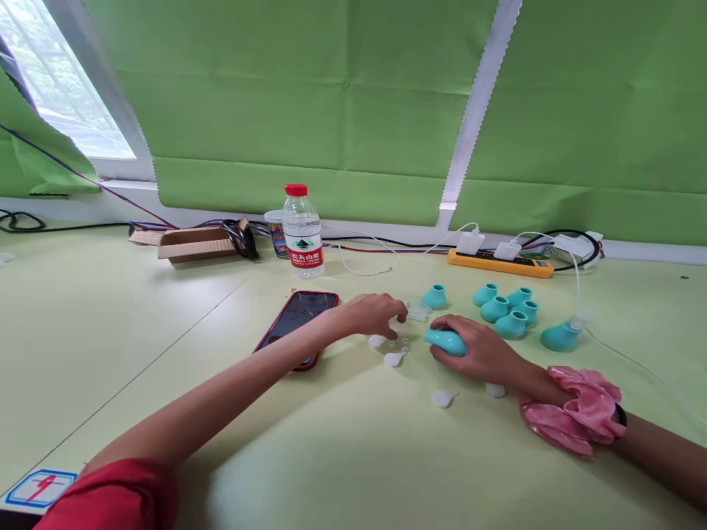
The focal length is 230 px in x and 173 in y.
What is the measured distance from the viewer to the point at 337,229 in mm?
595

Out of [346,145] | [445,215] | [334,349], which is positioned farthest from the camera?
[445,215]

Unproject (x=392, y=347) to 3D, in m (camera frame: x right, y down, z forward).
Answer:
(0.055, 0.151, 0.320)

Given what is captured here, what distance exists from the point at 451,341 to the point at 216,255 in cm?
53.1

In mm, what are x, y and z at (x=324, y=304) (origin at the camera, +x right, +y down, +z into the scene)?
(-46, 86, 390)

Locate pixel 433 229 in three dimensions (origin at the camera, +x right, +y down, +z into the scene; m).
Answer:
(0.205, -0.118, 0.578)

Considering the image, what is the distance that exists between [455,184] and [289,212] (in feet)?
1.23

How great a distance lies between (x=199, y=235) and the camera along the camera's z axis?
0.60 meters

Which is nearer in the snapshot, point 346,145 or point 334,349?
point 334,349

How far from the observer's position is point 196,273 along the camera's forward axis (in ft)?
1.67

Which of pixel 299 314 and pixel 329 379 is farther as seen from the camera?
pixel 299 314

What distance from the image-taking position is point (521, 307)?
0.34 m

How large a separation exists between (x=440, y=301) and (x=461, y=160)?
40.1cm

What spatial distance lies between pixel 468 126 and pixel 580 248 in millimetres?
426

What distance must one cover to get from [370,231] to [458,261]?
0.773ft

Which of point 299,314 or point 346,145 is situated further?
point 346,145

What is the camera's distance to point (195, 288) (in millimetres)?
459

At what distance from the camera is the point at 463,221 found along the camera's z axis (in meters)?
0.55

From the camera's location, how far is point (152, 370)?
0.30 m

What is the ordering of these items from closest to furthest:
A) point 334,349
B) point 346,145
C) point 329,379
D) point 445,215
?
point 329,379, point 334,349, point 346,145, point 445,215

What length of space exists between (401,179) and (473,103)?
0.21 meters

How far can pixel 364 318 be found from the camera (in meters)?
0.25

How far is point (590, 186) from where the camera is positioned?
1.440ft
